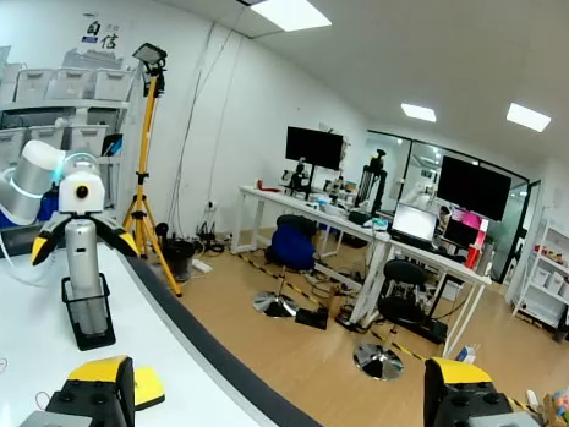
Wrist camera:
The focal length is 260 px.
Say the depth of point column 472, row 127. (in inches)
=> 141.7
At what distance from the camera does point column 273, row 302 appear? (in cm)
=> 196.9
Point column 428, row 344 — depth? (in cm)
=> 169.4
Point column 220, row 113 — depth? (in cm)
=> 284.6
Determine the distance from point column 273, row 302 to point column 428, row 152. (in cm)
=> 494.9
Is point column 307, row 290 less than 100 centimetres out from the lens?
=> No
